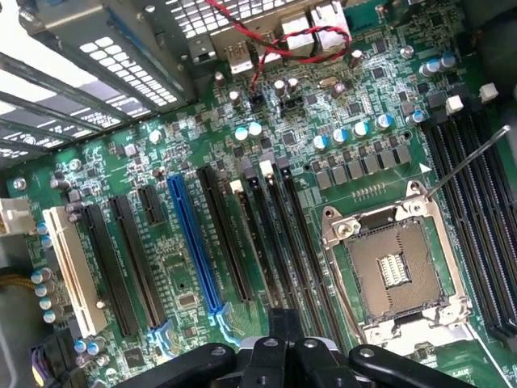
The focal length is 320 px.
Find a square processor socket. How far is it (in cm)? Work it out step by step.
Position in the image: (392, 262)
Endpoints: (381, 228), (407, 314)
Span in the image = sqrt((407 - 381)^2 + (314 - 228)^2) = 90 px
Real span: about 5.8 cm
Distance from the camera = focal length * real span / span in the image = 320 * 5.8 / 90 = 20.6 cm
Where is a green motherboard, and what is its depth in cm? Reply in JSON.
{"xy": [192, 137], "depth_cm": 21.0}
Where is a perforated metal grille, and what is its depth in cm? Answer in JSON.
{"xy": [195, 15], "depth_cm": 15.3}
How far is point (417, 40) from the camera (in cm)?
20.0
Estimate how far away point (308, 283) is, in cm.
20.6
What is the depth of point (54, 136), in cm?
19.3
